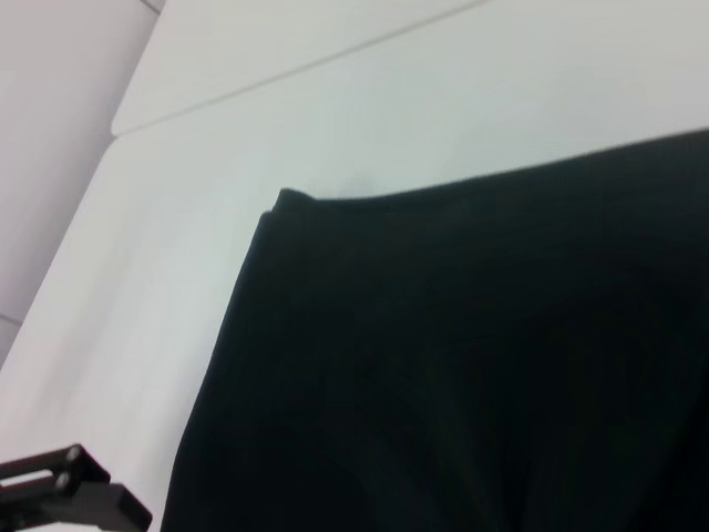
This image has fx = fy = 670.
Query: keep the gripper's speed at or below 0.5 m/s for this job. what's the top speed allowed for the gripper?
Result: 0.5 m/s
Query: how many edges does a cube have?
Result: twelve
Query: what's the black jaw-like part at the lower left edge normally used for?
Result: gripping and holding things
Query: What's the length of the vector from the point at pixel <465, 367> to the spot at pixel <520, 389>? Report lengths in m. Leave out the unit.
Result: 0.028
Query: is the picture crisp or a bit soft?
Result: a bit soft and blurry
Query: Please tell me the depth of the point at pixel <465, 367> as seen from the camera. Report lengths in m. Leave out the unit.
Result: 0.275
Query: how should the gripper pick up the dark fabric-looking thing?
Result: pinch it gently at an edge and lift slowly so it doesn't bunch up or snag.
